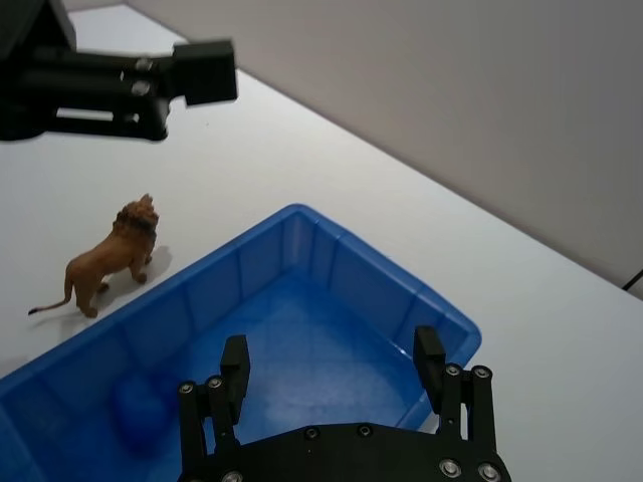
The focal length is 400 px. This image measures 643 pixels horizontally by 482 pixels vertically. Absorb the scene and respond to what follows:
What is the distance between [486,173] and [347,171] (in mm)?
163

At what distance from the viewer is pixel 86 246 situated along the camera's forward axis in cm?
37.2

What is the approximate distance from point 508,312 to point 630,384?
0.351 feet

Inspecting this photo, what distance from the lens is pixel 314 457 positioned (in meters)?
0.104

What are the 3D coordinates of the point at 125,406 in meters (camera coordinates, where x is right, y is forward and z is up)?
(-0.114, 0.230, -0.097)

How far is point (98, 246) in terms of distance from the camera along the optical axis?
30.7 centimetres

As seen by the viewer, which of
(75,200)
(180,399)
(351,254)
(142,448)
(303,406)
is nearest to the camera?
(180,399)

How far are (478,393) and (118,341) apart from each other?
0.213m

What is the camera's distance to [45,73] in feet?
0.362

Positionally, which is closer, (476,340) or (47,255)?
(476,340)

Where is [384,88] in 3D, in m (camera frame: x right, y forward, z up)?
(0.082, 0.496, 0.192)

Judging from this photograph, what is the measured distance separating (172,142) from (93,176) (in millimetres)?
101

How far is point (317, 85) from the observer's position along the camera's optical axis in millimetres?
566

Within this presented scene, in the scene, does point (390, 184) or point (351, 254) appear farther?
point (390, 184)

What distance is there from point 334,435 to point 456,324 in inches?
7.10

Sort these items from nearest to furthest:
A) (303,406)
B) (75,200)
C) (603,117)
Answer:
(303,406) < (603,117) < (75,200)

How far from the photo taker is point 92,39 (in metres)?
0.673

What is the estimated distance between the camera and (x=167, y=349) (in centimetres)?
29.0

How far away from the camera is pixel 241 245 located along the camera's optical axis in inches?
11.67

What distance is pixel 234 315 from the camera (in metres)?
0.328

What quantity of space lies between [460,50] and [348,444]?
418 millimetres

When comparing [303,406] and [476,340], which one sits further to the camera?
[303,406]

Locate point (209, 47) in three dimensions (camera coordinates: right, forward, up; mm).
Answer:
(-34, 123, 61)
